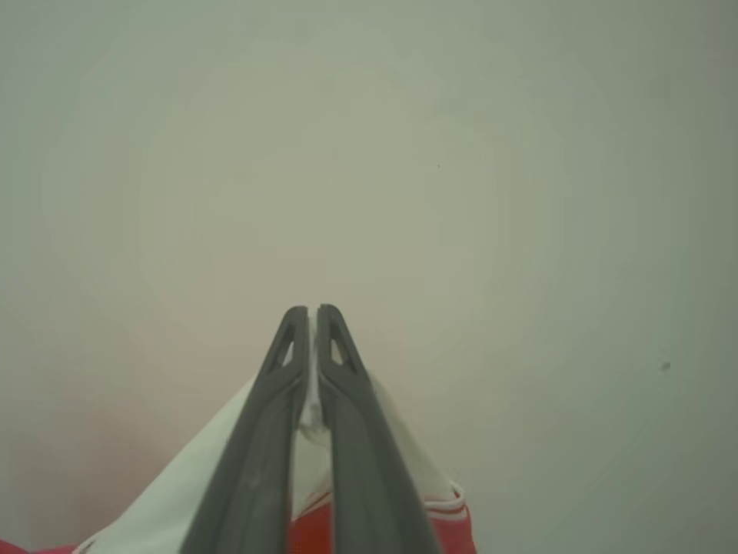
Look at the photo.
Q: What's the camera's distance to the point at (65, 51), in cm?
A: About 24.8 cm.
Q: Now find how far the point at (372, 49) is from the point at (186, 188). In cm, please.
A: 15.6 cm or so.
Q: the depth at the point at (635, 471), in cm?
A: Around 29.9 cm.
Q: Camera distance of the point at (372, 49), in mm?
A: Looks like 249 mm.
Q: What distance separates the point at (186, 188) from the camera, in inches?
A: 10.4 in from the camera.
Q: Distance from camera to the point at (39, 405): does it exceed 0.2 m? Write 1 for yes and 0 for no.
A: 1
